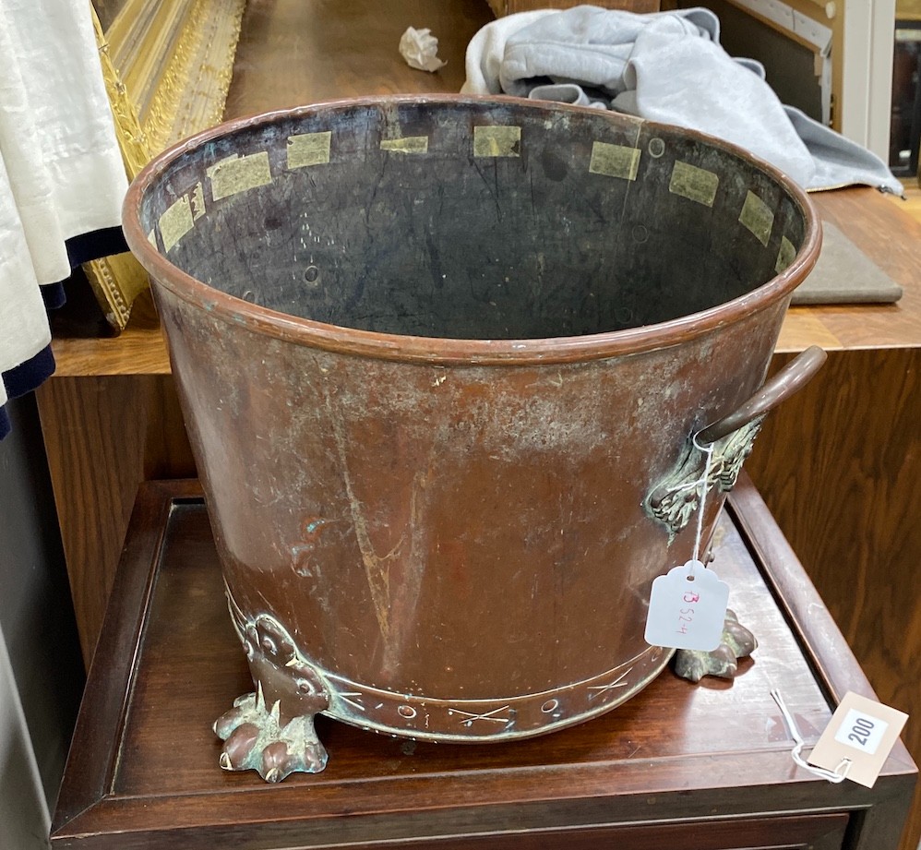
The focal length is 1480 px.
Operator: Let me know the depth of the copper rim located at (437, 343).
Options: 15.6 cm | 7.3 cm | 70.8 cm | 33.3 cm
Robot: 70.8 cm
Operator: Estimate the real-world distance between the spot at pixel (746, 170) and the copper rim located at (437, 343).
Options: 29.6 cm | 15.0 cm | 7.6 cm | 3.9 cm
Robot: 29.6 cm
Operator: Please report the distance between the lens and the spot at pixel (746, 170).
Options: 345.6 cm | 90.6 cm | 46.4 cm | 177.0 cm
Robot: 90.6 cm
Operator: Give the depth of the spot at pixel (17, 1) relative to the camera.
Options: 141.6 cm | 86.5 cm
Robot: 86.5 cm
